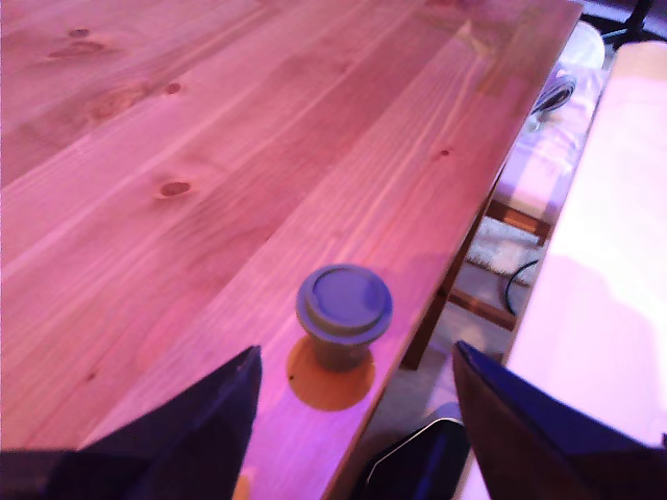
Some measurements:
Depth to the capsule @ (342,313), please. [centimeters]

16.7 cm

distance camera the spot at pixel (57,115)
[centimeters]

29.2 cm

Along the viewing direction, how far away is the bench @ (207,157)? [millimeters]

277 mm

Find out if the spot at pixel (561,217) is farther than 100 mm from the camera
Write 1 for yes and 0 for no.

1

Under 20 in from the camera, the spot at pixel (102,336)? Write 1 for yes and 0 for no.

1

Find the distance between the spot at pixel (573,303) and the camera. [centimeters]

21.7 cm

